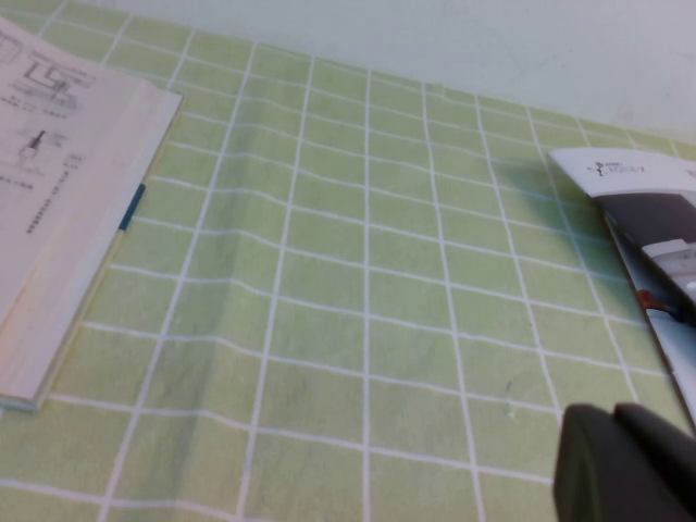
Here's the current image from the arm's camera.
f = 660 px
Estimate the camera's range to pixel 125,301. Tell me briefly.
Roughly 32.0 centimeters.
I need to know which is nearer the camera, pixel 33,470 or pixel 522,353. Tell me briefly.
Should be pixel 33,470.
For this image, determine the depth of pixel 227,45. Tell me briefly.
53.5 centimeters, roughly.
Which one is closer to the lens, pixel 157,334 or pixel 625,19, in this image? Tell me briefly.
Pixel 157,334 is the nearer one.
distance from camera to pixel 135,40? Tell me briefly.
That's 50.2 centimeters.
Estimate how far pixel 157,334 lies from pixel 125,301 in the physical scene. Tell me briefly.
I'd say 2.5 centimeters.
